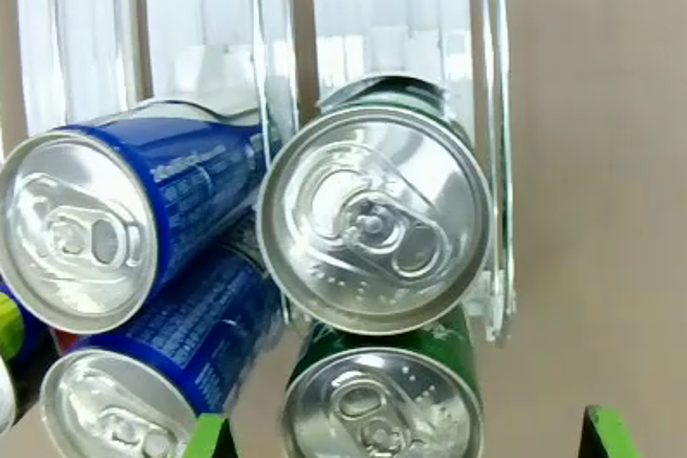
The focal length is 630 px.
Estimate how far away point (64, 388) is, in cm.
14.7
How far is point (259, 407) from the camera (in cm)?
31.1
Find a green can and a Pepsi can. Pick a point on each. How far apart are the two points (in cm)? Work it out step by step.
Green can: pixel (382, 417), depth ~ 14.7 cm
Pepsi can: pixel (106, 206), depth ~ 13.5 cm
Gap in the image plane ~ 8.2 cm
Depth gap = 14.7 - 13.5 = 1.2 cm
Distance = sqrt(gap in the image plane**2 + depth gap**2) = sqrt(8.2**2 + 1.2**2) = 8.3 cm
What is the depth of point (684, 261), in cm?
28.6
